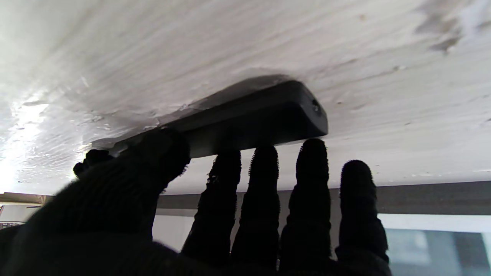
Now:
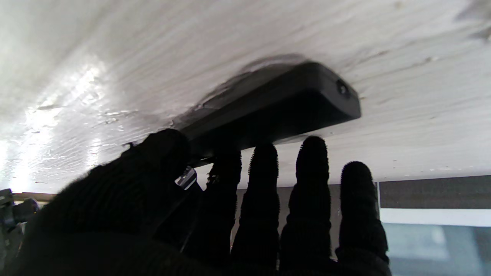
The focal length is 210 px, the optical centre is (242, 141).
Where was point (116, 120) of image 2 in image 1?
[102, 118]
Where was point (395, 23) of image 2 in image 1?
[361, 34]
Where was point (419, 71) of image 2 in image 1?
[388, 79]
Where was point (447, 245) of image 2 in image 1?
[429, 250]
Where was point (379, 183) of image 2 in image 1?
hidden
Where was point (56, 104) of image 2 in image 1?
[42, 100]
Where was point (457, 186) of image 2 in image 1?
[438, 192]
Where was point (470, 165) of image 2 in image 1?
[449, 171]
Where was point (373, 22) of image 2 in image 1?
[341, 33]
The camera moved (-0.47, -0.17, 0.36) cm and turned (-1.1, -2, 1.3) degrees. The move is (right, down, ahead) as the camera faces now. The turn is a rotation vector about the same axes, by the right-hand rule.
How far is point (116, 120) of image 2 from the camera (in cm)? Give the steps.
Match in image 1: (102, 118)
Lens distortion: small
With the camera's turn undone = (102, 118) rotated by (1.1, 2, -1.3) degrees = (112, 118)
Disparity in x = 112 − 116 = -4 px, too small to triangulate
Estimated depth ≈ 11.7 cm
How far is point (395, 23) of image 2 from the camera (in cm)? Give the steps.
Match in image 1: (361, 34)
Lens distortion: small
With the camera's turn undone = (361, 34) rotated by (1.1, 2, -1.3) degrees = (370, 24)
Disparity in x = 370 − 395 = -25 px
Pixels from centre = 370 − 242 = 128 px
Depth = (focal length × move right − pixels from centre × move ahead) / disparity = (210 × (-0.47) − 128 × 0.36) / (-25) = (-98.7 − 46.08) / (-25) = -144.78 / (-25) = 5.8 cm
